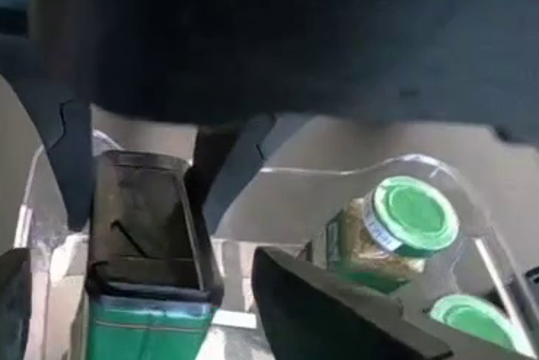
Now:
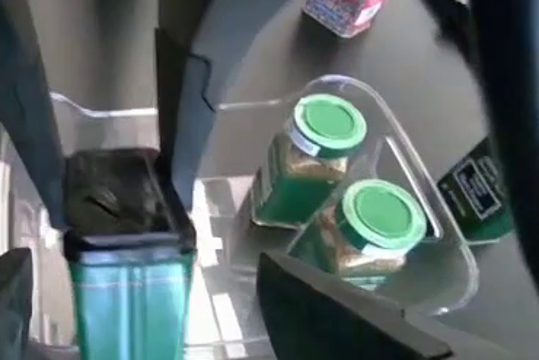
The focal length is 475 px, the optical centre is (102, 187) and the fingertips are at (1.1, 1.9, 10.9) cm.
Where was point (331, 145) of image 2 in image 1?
[412, 241]
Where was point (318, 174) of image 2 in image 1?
[388, 269]
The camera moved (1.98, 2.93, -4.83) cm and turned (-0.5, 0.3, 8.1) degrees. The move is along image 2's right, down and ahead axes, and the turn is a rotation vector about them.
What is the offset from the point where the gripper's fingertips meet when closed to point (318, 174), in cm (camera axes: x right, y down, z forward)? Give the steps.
Same point in image 1: (388, 269)
Lens distortion: small
With the camera's turn undone = (388, 269) rotated by (0.5, -0.3, -8.1) degrees = (393, 224)
Parallax in x = 393 - 318 = 75 px
Pixels from centre = 393 - 102 = 291 px
Depth = (focal length * move right - pixels from centre * move ahead) / parallax = (475 * 1.98 - 291 * (-4.83)) / 75 = (940.5 - (-1405.53)) / 75 = 2346.03 / 75 = 31.3 cm
Right of the camera = (x - centre x) * depth / focal length = (318 - 102) * 31.3 / 475 = 14.2 cm
Down from the camera = (y - centre y) * depth / focal length = (174 - 187) * 31.3 / 475 = -0.9 cm
Offset = (right, down, depth) - fingertips = (14.2, -0.9, 31.3) - (1.1, 1.9, 10.9) = (13.1, -2.8, 20.4) cm
Between the fingers? no
